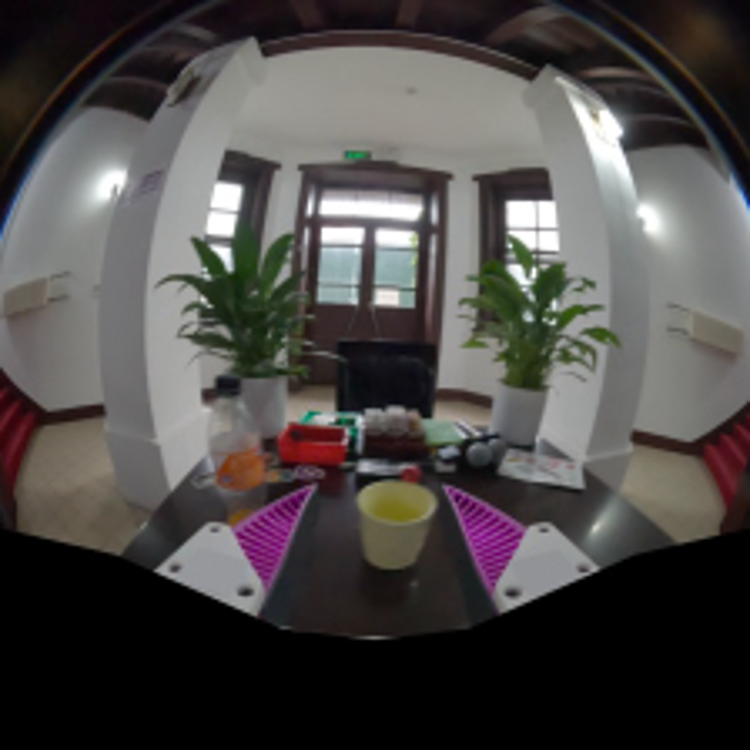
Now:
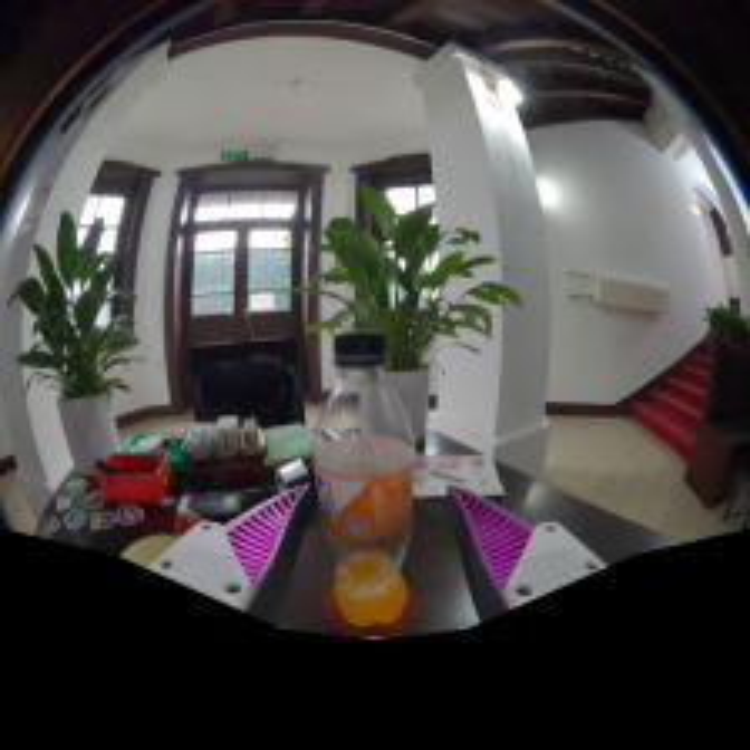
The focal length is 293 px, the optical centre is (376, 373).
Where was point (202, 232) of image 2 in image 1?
[328, 226]
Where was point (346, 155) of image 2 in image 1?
[468, 164]
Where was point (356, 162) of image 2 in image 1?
[478, 171]
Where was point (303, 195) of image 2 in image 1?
[428, 200]
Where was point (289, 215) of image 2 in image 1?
[415, 218]
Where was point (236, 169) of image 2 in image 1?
[360, 168]
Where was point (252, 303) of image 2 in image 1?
[378, 297]
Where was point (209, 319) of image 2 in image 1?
[334, 308]
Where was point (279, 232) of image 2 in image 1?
[405, 233]
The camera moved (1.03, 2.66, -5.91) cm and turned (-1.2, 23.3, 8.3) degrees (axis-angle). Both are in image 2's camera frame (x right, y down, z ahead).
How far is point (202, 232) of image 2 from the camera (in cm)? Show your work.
Same point in image 1: (328, 226)
Lens distortion: too large to triangulate
Depth by eye ≈ 300.4 cm
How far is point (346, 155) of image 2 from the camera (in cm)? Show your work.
Same point in image 1: (468, 164)
Lens distortion: too large to triangulate
Depth by eye ≈ 344.0 cm
